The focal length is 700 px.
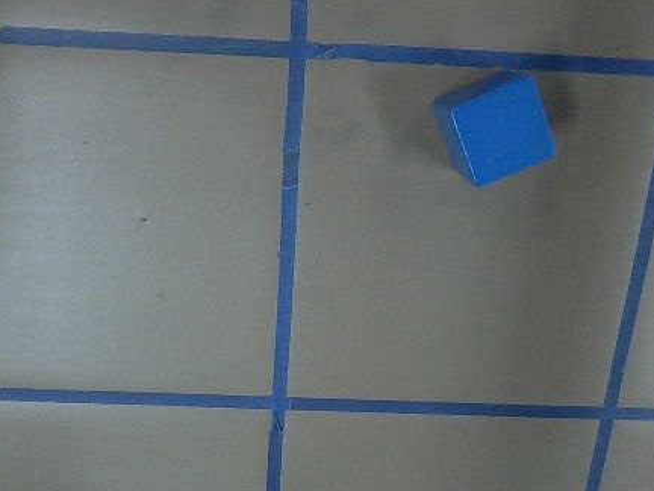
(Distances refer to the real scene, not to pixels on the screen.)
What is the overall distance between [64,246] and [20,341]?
7.6 centimetres

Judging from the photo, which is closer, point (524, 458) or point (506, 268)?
point (506, 268)

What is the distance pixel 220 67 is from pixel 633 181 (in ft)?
0.893

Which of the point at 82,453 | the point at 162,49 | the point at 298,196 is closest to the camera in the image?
the point at 162,49

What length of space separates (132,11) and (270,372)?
0.811 feet

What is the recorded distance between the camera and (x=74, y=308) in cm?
46.3

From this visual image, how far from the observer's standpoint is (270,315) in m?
0.473

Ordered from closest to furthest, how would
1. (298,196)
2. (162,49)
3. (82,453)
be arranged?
(162,49) → (298,196) → (82,453)

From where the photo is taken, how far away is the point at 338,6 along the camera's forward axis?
420mm

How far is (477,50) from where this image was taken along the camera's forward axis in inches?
17.02

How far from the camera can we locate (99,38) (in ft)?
1.368

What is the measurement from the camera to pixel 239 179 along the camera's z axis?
445 mm

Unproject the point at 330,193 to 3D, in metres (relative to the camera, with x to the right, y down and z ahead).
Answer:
(0.002, -0.033, 0.451)

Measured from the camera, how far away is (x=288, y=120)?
43.7cm

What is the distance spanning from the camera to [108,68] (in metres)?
0.422

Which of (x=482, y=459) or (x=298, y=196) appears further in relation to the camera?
(x=482, y=459)

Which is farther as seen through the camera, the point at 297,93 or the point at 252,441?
the point at 252,441

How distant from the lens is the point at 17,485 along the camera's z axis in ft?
1.636

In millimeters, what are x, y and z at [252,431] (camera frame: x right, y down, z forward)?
(-53, 132, 497)

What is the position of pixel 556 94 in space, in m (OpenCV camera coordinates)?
(0.142, -0.093, 0.443)

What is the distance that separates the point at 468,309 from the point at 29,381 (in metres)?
0.304

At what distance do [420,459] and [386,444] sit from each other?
0.028m

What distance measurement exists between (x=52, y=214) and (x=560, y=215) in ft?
1.076
